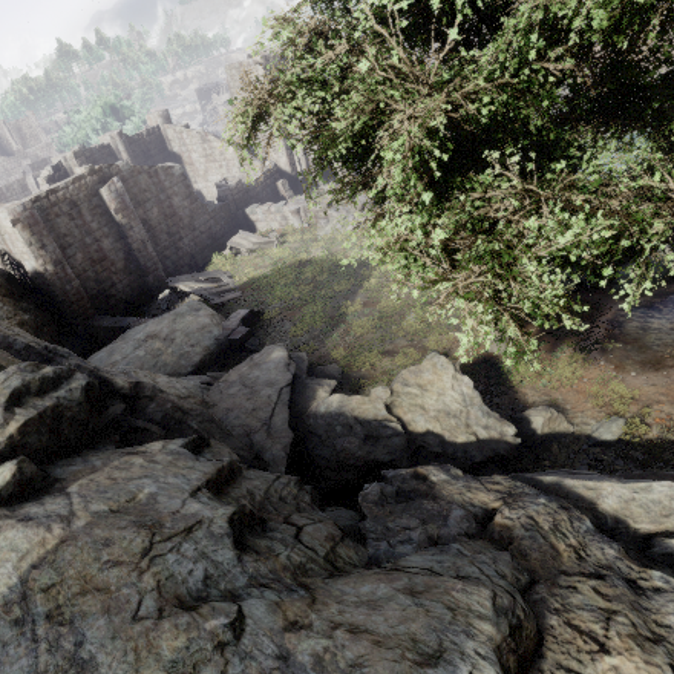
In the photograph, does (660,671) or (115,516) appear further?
(115,516)

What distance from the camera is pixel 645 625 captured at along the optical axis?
4731mm

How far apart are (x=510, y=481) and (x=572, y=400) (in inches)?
258

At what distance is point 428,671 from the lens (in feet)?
11.6

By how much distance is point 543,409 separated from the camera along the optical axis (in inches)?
474

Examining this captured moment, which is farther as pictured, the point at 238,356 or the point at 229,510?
the point at 238,356

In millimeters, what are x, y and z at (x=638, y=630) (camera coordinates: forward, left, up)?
(4611, -3004, -2934)

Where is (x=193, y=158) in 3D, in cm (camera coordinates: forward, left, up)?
(4119, 1153, 1410)

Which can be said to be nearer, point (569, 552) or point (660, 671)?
point (660, 671)

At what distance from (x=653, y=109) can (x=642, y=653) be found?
8.61 metres

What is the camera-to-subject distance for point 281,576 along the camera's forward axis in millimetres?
4963

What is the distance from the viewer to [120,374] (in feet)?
39.3

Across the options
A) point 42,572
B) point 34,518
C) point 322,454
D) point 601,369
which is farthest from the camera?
point 601,369

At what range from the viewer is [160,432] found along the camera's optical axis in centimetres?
989

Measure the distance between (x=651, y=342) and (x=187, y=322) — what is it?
16.9m

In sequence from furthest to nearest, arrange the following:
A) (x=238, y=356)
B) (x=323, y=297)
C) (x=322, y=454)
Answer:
(x=323, y=297)
(x=238, y=356)
(x=322, y=454)

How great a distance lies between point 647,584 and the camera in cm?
540

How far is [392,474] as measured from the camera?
26.5 ft

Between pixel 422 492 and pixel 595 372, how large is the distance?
844 centimetres

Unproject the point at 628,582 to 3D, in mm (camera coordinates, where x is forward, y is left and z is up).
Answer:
(5418, -3385, -2862)

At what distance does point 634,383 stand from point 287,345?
40.2 ft

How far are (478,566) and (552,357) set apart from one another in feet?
35.3

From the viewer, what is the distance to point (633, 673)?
4142mm
